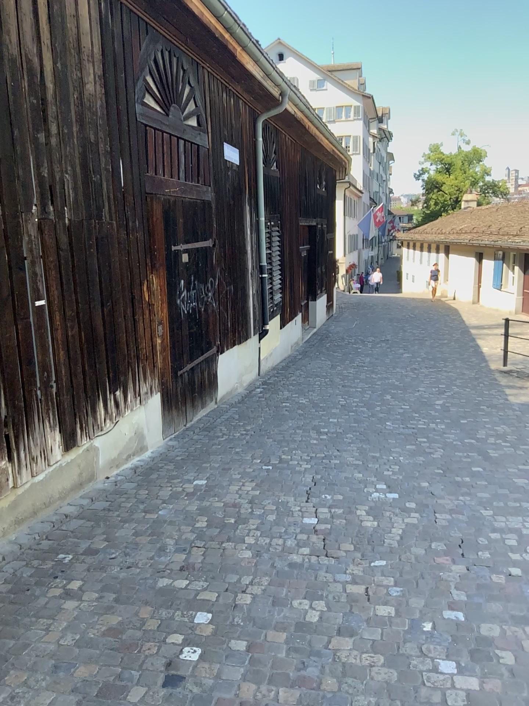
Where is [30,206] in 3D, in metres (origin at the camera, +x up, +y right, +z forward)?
(0.94, -1.53, 3.83)

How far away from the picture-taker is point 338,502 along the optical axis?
438cm

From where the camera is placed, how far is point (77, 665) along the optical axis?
2.50m

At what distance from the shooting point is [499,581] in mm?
3160

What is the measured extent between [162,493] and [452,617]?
2467mm

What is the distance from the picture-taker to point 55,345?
13.8 feet

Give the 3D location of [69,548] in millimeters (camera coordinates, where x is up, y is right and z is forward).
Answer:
(-1217, -1211, 3621)

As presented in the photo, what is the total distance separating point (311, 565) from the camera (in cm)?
339

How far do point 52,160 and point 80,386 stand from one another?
5.47 feet

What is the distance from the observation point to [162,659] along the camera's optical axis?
8.32ft

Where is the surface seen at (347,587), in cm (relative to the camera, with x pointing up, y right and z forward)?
(-125, 43, 312)

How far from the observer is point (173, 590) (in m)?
3.11

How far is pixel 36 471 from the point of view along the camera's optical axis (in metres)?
4.01

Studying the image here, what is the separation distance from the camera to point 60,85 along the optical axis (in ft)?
14.0

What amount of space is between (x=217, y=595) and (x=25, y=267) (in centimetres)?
238

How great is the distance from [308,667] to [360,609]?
53 centimetres
